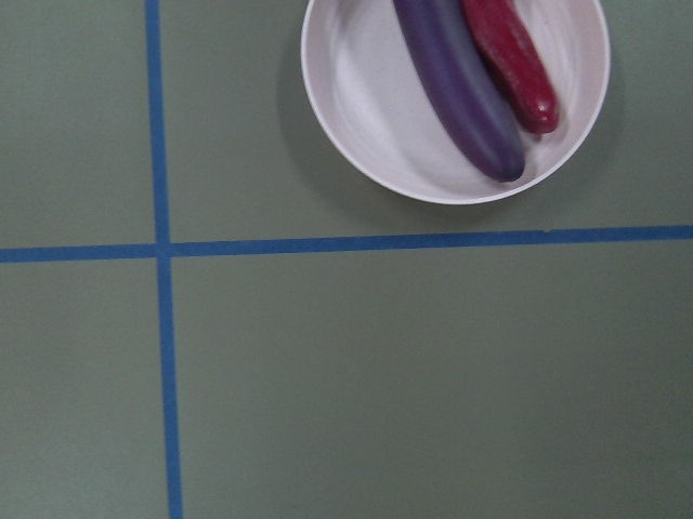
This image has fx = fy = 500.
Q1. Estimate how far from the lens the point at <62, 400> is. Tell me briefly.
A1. 35.4 centimeters or so.

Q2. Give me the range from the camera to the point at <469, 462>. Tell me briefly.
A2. I'd estimate 35.0 centimeters.

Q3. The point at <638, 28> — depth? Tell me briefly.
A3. It's 35.1 centimeters away.

